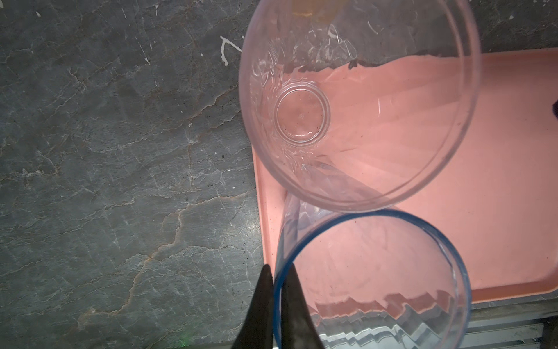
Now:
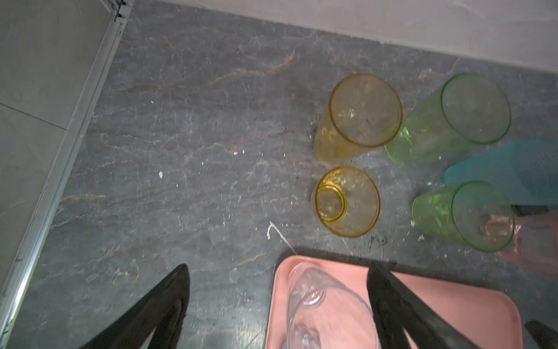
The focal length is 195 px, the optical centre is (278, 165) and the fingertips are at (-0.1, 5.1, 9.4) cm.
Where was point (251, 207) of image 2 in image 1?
[182, 19]
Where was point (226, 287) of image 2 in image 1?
[187, 150]
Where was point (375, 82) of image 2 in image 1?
out of view
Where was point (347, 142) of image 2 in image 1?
out of view
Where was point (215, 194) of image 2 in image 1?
[112, 11]
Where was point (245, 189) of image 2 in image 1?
out of view
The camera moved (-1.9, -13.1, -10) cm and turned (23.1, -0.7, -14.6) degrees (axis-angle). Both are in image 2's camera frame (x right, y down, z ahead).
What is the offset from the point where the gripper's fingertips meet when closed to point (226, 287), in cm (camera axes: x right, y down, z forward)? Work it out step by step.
Match in image 1: (187, 150)
Lens distortion: small, but non-square pixels can throw off triangulation
Depth ≈ 30.3 cm
Right of the camera ≈ -8.1 cm
Down from the camera ≈ 17.6 cm
From the fingertips = (right, down, depth) − fingertips = (-8.1, 17.6, 30.3) − (-0.1, 5.1, 9.4) = (-8.0, 12.5, 20.9) cm
Would the fingertips close on that exact spot? no
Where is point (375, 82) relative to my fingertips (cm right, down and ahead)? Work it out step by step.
Match in image 1: out of view, so can't triangulate
Depth ≈ 22.9 cm
Right of the camera ≈ 11.3 cm
Down from the camera ≈ -9.1 cm
From the fingertips = (right, down, depth) − fingertips = (11.3, -9.1, 22.9) − (-0.1, 5.1, 9.4) = (11.4, -14.2, 13.5) cm
Would the fingertips close on that exact spot? no
